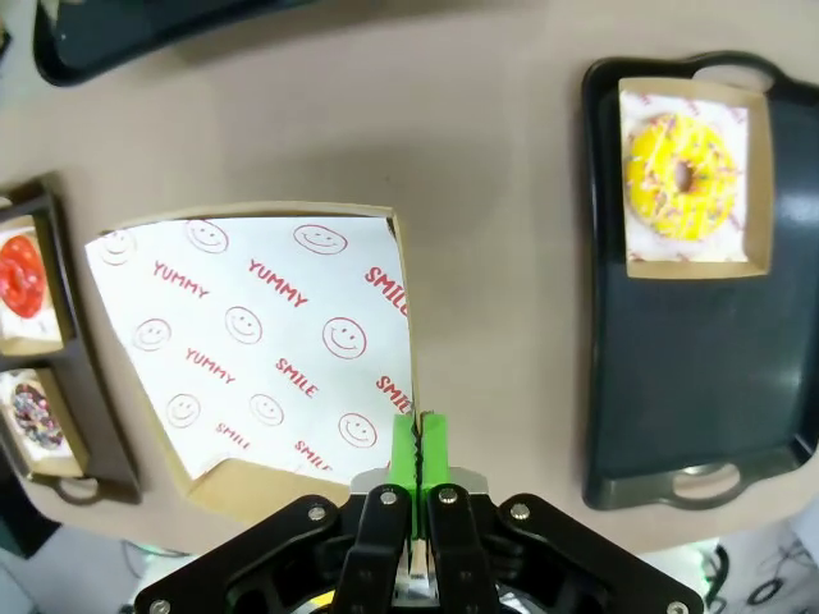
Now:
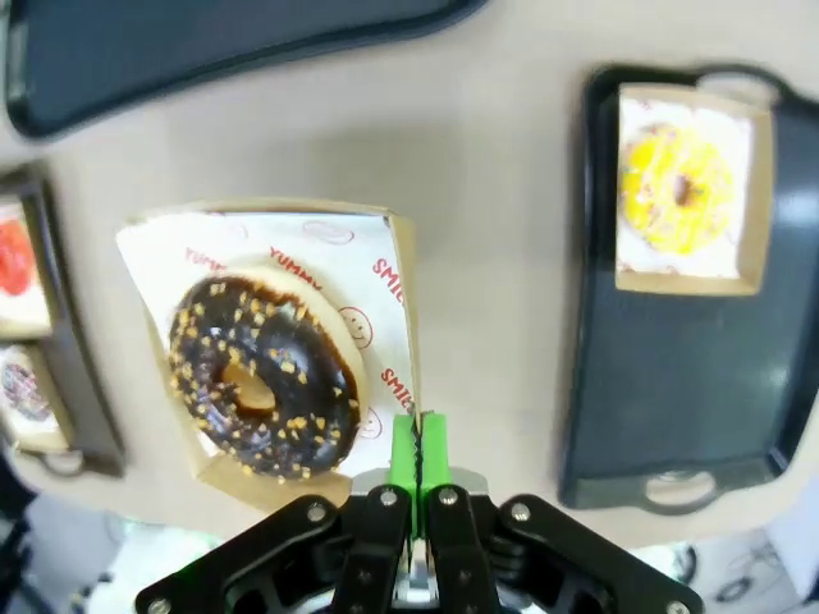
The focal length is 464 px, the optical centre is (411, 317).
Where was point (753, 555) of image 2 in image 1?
[782, 555]
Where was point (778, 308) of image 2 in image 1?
[789, 292]
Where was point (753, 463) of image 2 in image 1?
[776, 452]
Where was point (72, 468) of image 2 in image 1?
[88, 495]
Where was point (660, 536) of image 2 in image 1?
[690, 533]
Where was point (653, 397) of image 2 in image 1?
[672, 389]
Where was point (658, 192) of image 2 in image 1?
[662, 179]
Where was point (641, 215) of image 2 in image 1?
[648, 202]
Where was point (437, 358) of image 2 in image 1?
[454, 362]
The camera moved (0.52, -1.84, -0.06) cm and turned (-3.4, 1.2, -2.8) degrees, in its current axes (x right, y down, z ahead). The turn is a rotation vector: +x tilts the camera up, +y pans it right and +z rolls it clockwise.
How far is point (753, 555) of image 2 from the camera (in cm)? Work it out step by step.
In image 1: (782, 555)
Lens distortion: too large to triangulate
Estimated depth ≈ 164.5 cm
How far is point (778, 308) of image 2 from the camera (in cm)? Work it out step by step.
In image 1: (789, 292)
Lens distortion: too large to triangulate
Estimated depth ≈ 33.9 cm
